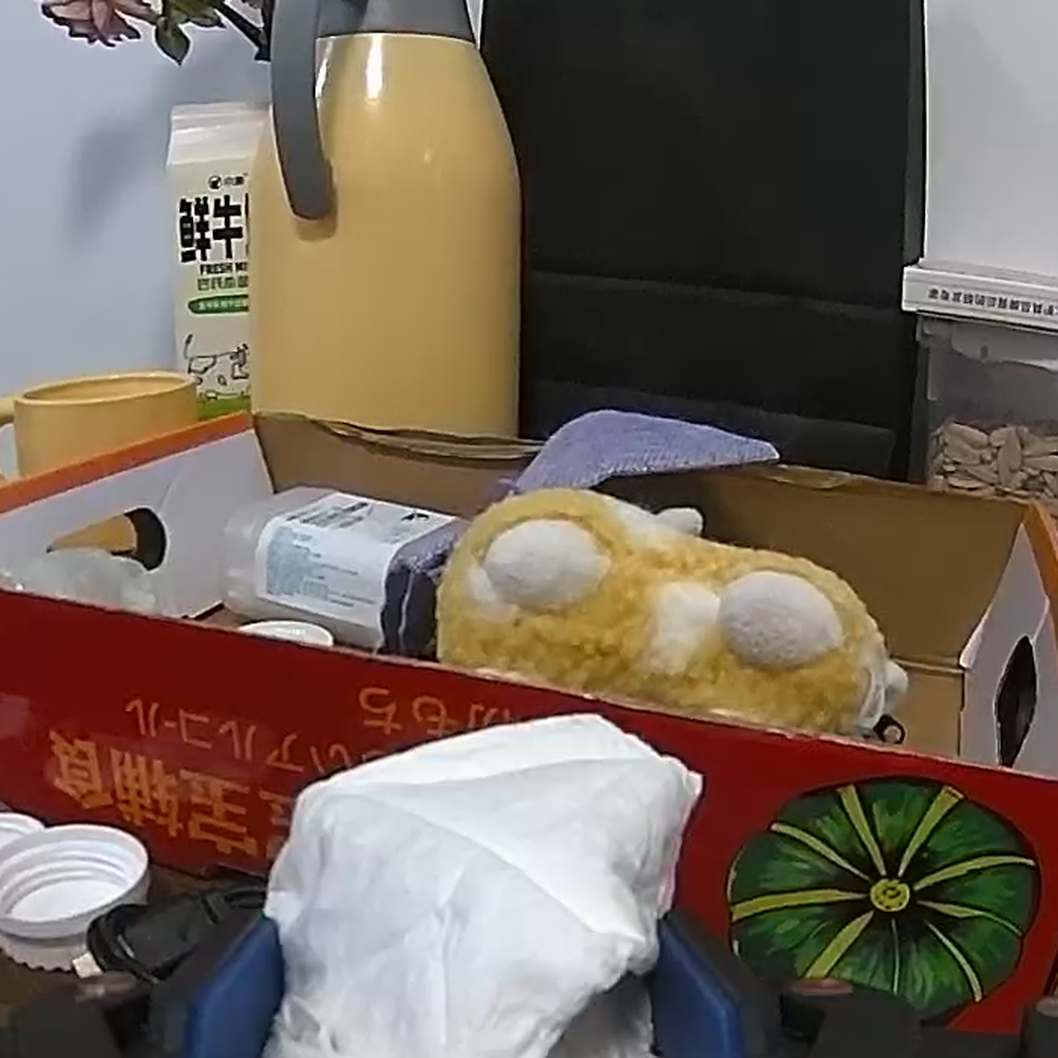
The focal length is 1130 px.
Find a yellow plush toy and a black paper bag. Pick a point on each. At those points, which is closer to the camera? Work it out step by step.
Yellow plush toy: pixel (577, 592), depth ≈ 23.3 cm
Black paper bag: pixel (710, 107), depth ≈ 53.1 cm
Comparison: 23.3 < 53.1
Closer: yellow plush toy
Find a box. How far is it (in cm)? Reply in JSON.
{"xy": [928, 864], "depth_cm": 18.9}
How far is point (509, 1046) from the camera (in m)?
0.110
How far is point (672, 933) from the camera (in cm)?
12.0
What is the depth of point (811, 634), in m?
0.219
